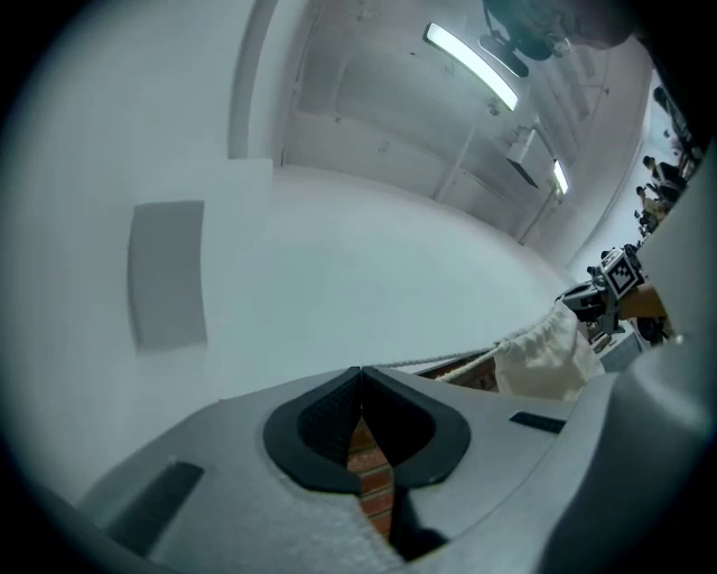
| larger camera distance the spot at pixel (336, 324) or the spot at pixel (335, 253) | The spot at pixel (335, 253) |
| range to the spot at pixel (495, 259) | 41.8 inches |
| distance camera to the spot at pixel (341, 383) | 3.3 inches |
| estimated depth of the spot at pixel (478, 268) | 32.2 inches |
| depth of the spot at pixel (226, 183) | 15.2 inches |
